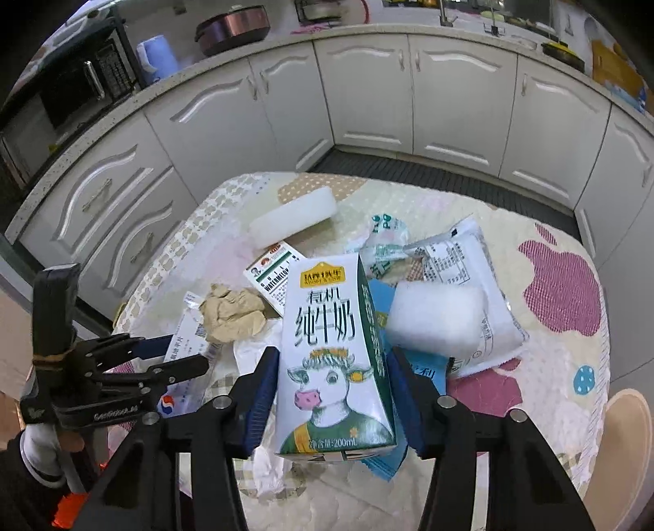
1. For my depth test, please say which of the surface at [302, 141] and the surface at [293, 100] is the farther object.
surface at [302, 141]
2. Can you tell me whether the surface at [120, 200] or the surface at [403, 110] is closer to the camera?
surface at [120, 200]
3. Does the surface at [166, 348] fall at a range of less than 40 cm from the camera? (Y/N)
Y
